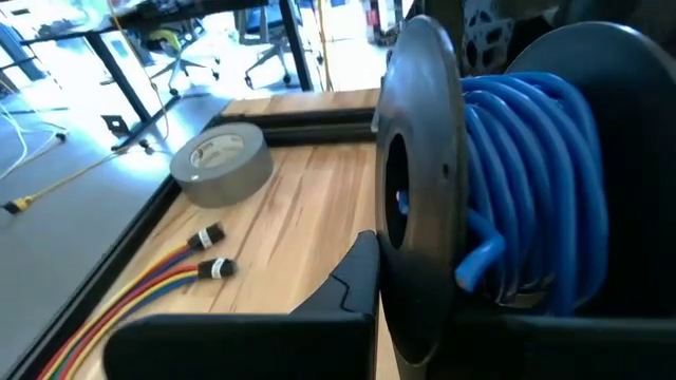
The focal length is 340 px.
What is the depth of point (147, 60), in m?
3.176
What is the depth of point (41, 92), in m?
3.514
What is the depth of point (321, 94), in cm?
64.4
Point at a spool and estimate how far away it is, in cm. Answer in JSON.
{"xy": [616, 67], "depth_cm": 7.4}
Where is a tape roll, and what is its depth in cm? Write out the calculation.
Pixel: (222, 164)
Opposite edges: (183, 189), (264, 142)
Size in pixels = √((264 − 183)² + (189 − 142)²) = 94 px
Actual size ≈ 12.5 cm
Distance from the camera = focal length × actual size / size in pixels = 340 × 12.5 / 94 = 45.2 cm
